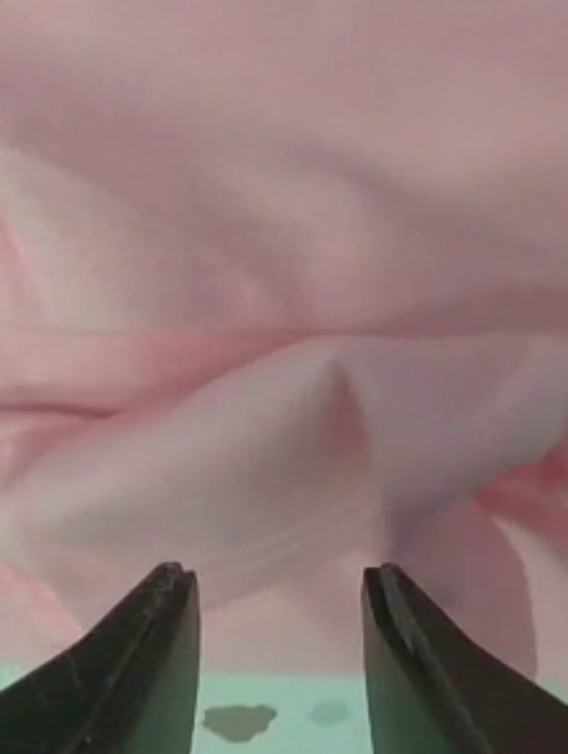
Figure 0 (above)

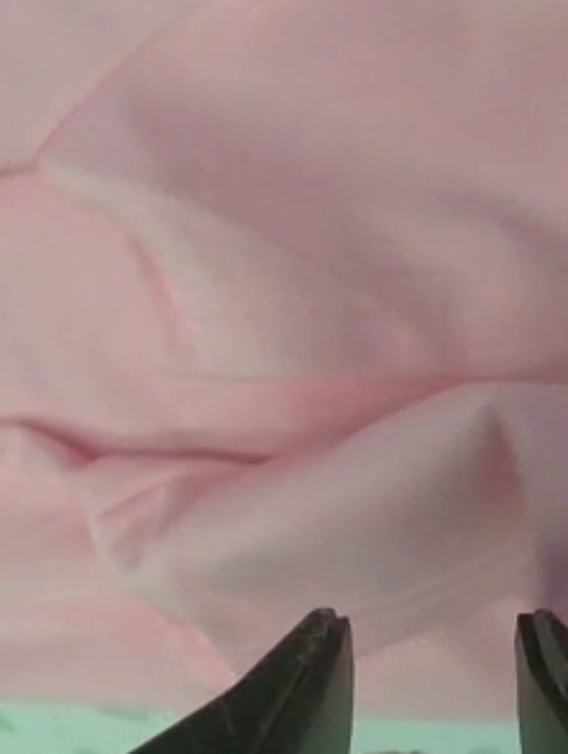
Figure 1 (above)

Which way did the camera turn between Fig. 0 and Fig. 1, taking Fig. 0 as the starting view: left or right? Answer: Left
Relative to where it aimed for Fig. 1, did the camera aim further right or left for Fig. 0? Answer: Right
